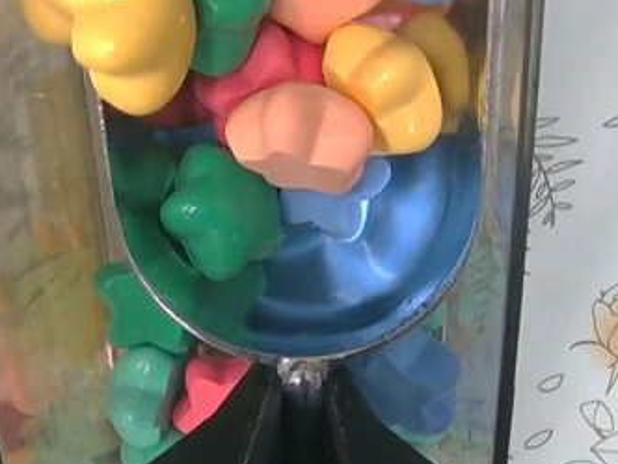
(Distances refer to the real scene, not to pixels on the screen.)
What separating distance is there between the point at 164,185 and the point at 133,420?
56 millimetres

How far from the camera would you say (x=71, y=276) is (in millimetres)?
162

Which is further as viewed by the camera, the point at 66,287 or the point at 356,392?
the point at 66,287

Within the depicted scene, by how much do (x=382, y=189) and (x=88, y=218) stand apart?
0.222ft

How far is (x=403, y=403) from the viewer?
0.434ft

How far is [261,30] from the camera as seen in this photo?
0.387 ft

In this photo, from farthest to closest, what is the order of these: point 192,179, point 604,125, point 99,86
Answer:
1. point 604,125
2. point 192,179
3. point 99,86

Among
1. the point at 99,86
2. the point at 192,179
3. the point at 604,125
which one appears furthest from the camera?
the point at 604,125

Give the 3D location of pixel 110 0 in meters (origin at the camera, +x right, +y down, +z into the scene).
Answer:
(-0.025, -0.030, 0.096)

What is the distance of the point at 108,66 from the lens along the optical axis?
9.7 centimetres

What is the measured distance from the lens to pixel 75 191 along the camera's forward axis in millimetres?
158

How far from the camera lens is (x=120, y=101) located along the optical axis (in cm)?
10.4

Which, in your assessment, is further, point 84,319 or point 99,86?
point 84,319

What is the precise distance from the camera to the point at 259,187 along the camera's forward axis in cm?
12.5

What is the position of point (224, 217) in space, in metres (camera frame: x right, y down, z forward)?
(-0.014, -0.002, 0.121)

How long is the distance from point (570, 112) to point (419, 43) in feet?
0.141

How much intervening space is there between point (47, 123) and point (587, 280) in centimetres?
11.9

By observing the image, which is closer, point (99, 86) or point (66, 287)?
point (99, 86)

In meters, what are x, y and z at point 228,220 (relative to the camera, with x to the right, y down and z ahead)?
(-0.013, -0.002, 0.121)

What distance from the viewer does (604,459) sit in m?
0.170

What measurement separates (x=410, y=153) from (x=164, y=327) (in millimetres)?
62

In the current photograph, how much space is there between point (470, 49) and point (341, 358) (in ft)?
0.179

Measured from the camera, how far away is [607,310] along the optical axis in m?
0.158
